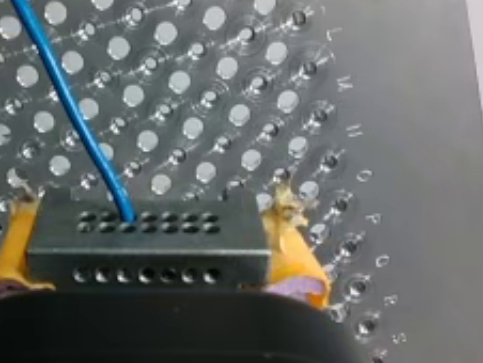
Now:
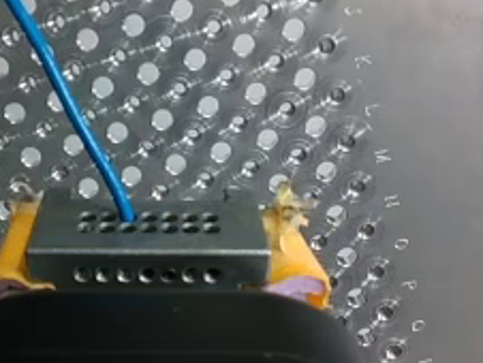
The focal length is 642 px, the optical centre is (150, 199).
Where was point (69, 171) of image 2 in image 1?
[39, 149]
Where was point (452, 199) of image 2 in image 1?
[424, 174]
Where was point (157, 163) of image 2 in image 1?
[128, 140]
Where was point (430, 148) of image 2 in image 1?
[402, 123]
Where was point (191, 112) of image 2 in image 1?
[162, 87]
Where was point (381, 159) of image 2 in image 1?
[353, 133]
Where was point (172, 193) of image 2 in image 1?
[143, 170]
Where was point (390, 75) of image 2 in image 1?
[361, 49]
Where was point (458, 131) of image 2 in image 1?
[430, 105]
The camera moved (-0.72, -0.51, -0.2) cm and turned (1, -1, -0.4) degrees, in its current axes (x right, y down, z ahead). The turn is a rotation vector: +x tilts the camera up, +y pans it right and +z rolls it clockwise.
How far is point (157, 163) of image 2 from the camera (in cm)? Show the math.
In image 1: (128, 140)
Lens distortion: small
Corrected for the turn = (128, 140) rotated by (-1, 1, 0.4) degrees = (140, 151)
Shift in x = 140 − 157 = -17 px
Pixels from centre = 140 − 150 = -10 px
Depth = (focal length × move right − pixels from centre × move ahead) ÷ shift = (642 × (-0.72) − (-10) × (-0.2)) ÷ (-17) = (-462.24 − 2) ÷ (-17) = -464.24 ÷ (-17) = 27.3 cm
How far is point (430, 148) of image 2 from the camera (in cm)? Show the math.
In image 1: (402, 123)
Lens distortion: small
Corrected for the turn = (402, 123) rotated by (-1, 1, 0.4) degrees = (415, 136)
Shift in x = 415 − 430 = -15 px
Pixels from centre = 415 − 150 = 265 px
Depth = (focal length × move right − pixels from centre × move ahead) ÷ shift = (642 × (-0.72) − 265 × (-0.2)) ÷ (-15) = (-462.24 − (-53)) ÷ (-15) = -409.24 ÷ (-15) = 27.3 cm
